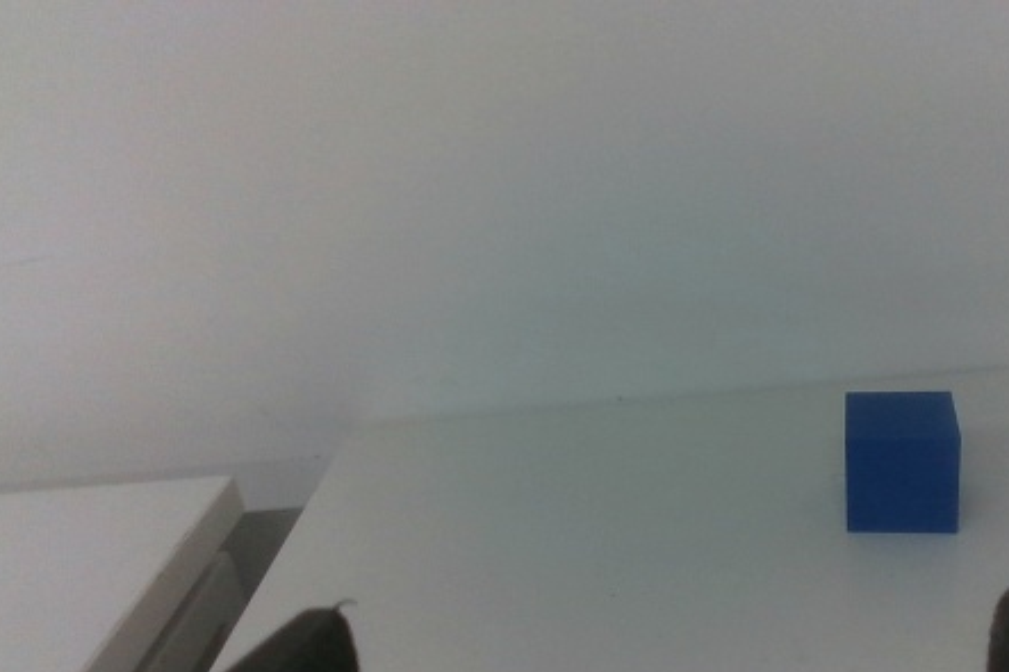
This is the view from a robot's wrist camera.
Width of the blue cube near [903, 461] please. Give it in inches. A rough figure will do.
2 inches

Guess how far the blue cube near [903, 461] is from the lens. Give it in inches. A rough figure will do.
19 inches

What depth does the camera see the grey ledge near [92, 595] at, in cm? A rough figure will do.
51 centimeters

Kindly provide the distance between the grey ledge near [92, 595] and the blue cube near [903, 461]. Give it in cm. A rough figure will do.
40 centimeters

